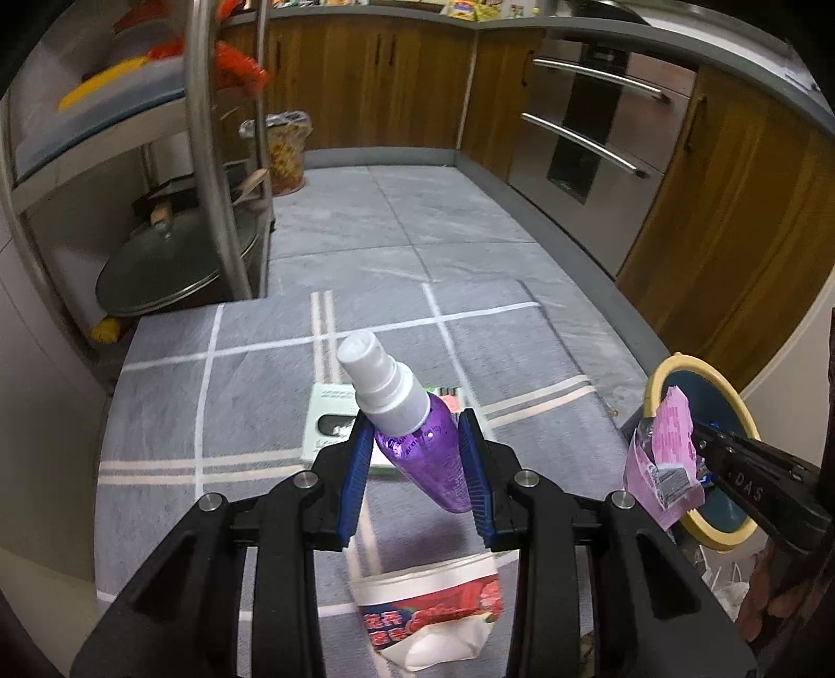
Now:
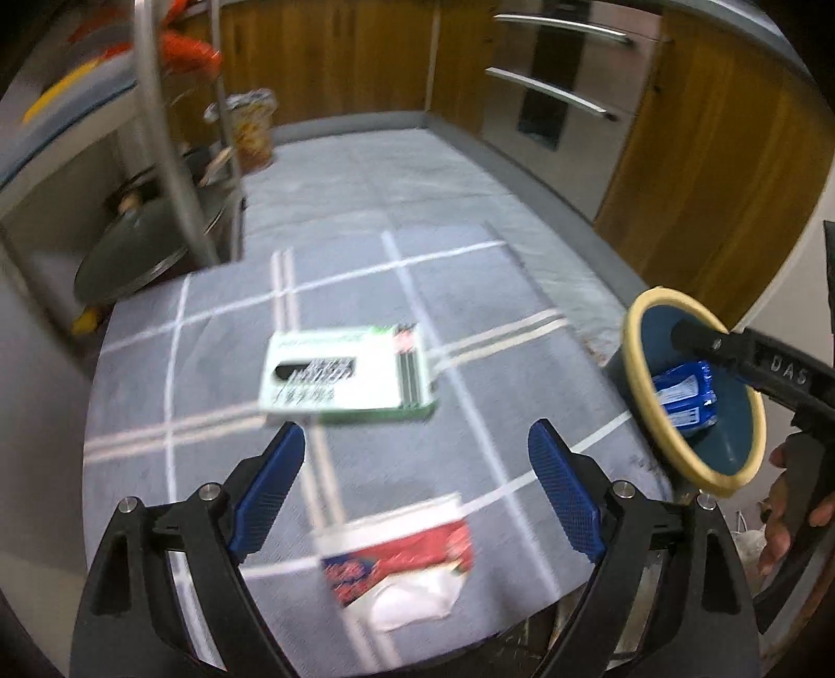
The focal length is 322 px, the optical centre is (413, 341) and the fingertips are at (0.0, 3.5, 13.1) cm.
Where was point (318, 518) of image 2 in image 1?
[355, 567]
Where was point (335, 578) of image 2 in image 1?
[372, 625]
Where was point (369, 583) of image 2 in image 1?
[405, 631]
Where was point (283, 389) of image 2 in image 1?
[326, 440]
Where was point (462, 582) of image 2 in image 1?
[491, 630]
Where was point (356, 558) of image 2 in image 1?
[394, 608]
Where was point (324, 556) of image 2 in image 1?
[361, 604]
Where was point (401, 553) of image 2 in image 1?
[438, 605]
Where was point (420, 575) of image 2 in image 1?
[454, 625]
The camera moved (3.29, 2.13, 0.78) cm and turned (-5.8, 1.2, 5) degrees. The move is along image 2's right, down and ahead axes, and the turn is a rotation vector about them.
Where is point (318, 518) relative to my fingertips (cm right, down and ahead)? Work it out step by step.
Same point in image 1: (355, 567)
Lens distortion: too large to triangulate
Estimated depth ~ 18.4 cm
Right of the camera ~ -6.4 cm
Down from the camera ~ 11.7 cm
From the fingertips = (right, down, depth) - fingertips = (-6.4, 11.7, 18.4) - (0.0, 3.5, 13.1) = (-6.4, 8.2, 5.3) cm
Between the fingers? no
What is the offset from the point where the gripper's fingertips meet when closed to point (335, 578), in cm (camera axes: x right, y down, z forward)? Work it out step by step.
Same point in image 1: (372, 625)
Lens distortion: too large to triangulate
Estimated depth ~ 14.7 cm
Right of the camera ~ -4.6 cm
Down from the camera ~ 13.9 cm
From the fingertips = (right, down, depth) - fingertips = (-4.6, 13.9, 14.7) - (0.0, 3.5, 13.1) = (-4.6, 10.4, 1.6) cm
Between the fingers? no
